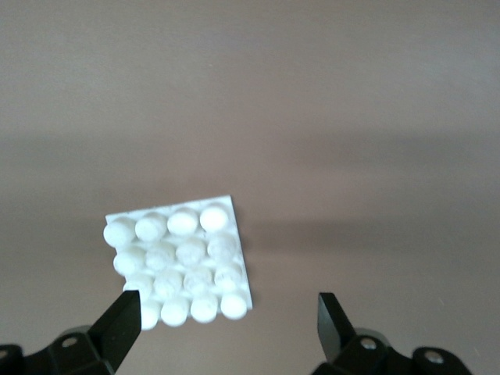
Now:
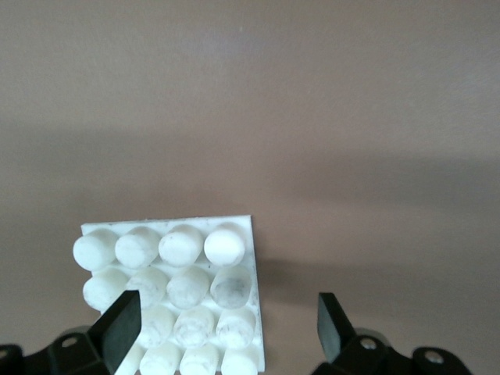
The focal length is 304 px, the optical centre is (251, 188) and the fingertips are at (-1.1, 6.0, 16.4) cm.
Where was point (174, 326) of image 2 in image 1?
[184, 280]
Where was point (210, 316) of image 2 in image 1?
[208, 271]
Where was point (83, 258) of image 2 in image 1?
[111, 240]
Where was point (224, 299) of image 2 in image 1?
[218, 256]
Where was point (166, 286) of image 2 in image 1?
[175, 252]
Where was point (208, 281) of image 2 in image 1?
[204, 245]
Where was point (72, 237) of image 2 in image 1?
[98, 226]
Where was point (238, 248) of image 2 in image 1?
[224, 219]
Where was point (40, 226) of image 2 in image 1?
[72, 220]
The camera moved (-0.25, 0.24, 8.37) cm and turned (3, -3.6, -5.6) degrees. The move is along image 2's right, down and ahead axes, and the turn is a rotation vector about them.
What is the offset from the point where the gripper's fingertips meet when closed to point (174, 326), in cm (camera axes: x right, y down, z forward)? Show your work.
Match in image 1: (184, 280)
Lens distortion: small
Corrected for the turn = (184, 280) rotated by (-3, 3.6, 5.6) degrees = (193, 290)
Disparity in y = 290 − 326 = -36 px
Pixels from centre = 290 − 188 = 102 px
Depth = (focal length × move down − pixels from centre × move ahead) / disparity = (304 × 0.24 − 102 × 8.37) / (-36) = (72.96 − 853.74) / (-36) = -780.78 / (-36) = 21.7 cm
Right of the camera = (x − centre x) × depth / focal length = (174 − 251) × 21.7 / 304 = -5.5 cm
Down from the camera = (y − centre y) × depth / focal length = (326 − 188) × 21.7 / 304 = 9.9 cm
Offset = (right, down, depth) − fingertips = (-5.5, 9.9, 21.7) − (-1.1, 6.0, 16.4) = (-4.4, 3.9, 5.3) cm
Between the fingers? no
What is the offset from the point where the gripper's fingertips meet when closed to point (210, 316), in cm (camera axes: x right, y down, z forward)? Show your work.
Match in image 1: (208, 271)
Lens distortion: small
Corrected for the turn = (208, 271) rotated by (-3, 3.6, 5.6) degrees = (218, 284)
Disparity in y = 284 − 316 = -32 px
Pixels from centre = 284 − 188 = 96 px
Depth = (focal length × move down − pixels from centre × move ahead) / disparity = (304 × 0.24 − 96 × 8.37) / (-32) = (72.96 − 803.52) / (-32) = -730.56 / (-32) = 22.8 cm
Right of the camera = (x − centre x) × depth / focal length = (210 − 251) × 22.8 / 304 = -3.1 cm
Down from the camera = (y − centre y) × depth / focal length = (316 − 188) × 22.8 / 304 = 9.6 cm
Offset = (right, down, depth) − fingertips = (-3.1, 9.6, 22.8) − (-1.1, 6.0, 16.4) = (-2.0, 3.6, 6.4) cm
Between the fingers? no
